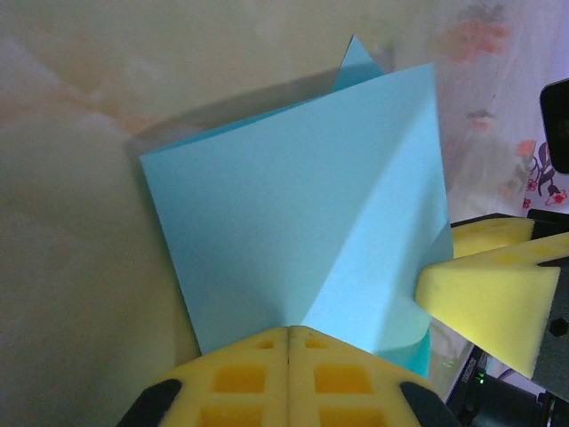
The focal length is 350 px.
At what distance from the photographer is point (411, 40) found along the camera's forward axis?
4.89 inches

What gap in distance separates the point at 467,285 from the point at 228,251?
8.7 centimetres

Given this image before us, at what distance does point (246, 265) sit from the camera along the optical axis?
77 mm

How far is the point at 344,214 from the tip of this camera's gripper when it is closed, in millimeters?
33

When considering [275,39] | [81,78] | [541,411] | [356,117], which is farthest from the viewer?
[541,411]

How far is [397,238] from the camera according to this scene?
0.12 meters

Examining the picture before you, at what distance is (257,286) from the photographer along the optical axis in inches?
3.16

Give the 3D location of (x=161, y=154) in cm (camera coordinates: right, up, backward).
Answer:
(-2.1, 1.0, -5.8)

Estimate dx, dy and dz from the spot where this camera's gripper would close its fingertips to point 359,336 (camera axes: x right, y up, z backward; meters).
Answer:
(0.024, -0.012, -0.022)

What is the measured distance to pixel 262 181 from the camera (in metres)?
0.07

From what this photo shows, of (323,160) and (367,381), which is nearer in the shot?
(367,381)

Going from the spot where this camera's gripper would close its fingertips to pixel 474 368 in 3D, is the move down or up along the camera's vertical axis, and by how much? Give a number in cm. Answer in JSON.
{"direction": "down", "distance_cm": 15.0}

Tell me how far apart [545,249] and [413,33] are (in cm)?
8.9

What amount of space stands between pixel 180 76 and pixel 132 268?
3.4 centimetres

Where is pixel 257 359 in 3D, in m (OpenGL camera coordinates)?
(-0.006, -0.030, -0.072)

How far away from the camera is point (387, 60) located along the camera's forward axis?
0.371ft

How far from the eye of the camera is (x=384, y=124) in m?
0.10

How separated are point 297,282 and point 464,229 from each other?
0.340 feet

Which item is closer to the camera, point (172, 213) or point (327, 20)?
point (172, 213)

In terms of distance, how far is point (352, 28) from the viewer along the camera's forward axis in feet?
0.31

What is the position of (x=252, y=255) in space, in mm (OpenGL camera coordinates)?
(-7, -9, -77)

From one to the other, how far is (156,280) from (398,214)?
0.08 metres

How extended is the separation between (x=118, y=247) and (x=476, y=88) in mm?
219

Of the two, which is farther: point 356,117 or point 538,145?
point 538,145

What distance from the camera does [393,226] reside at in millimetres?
118

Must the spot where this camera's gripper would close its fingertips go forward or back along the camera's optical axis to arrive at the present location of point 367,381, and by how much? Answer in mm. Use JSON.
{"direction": "back", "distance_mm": 28}

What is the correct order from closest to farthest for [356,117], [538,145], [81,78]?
[81,78], [356,117], [538,145]
